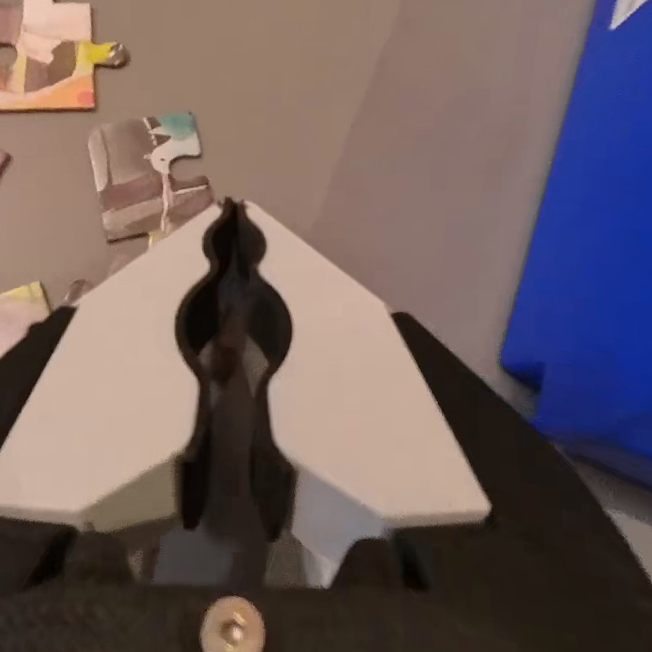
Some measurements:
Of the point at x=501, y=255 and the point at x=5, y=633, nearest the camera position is the point at x=5, y=633.
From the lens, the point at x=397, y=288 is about 16.4 cm away.
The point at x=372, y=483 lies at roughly 7.2 cm from the camera.
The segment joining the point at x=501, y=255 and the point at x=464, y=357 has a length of 3.4 cm.
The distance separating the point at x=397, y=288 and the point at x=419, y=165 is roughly 4.0 cm.
